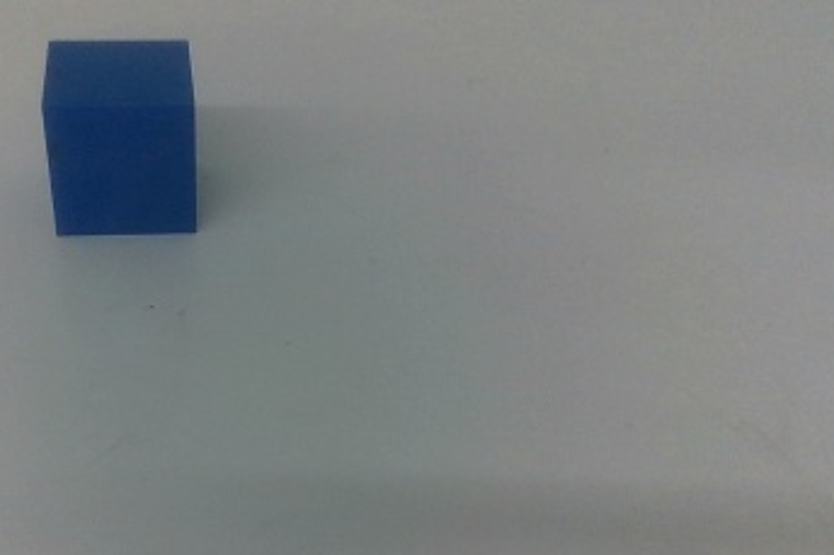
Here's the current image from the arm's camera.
I need the width of the blue cube.
50 millimeters
In this picture, how far from the camera is the blue cube?
369 millimeters
